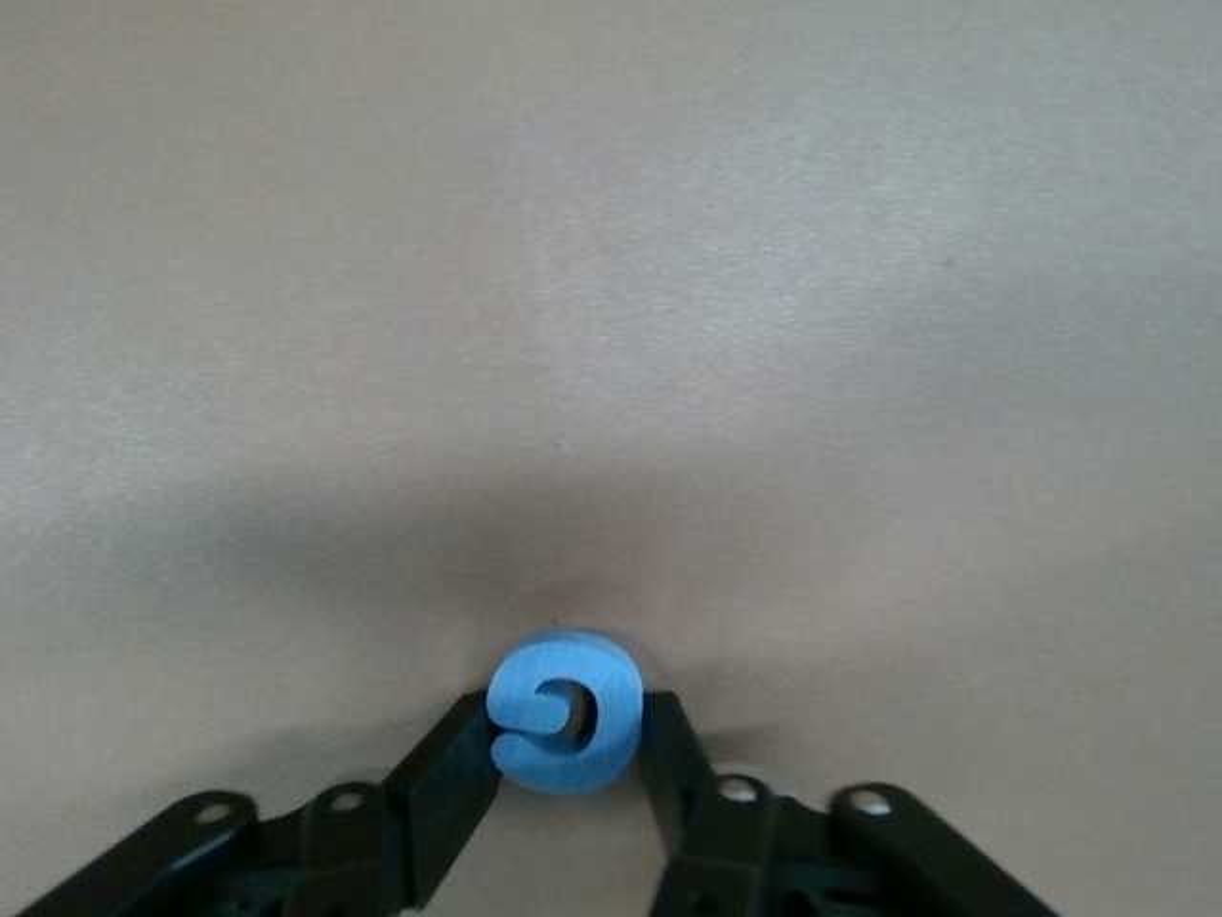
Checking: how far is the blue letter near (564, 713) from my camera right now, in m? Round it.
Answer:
0.14 meters
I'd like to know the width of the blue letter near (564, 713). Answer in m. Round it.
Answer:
0.03 meters
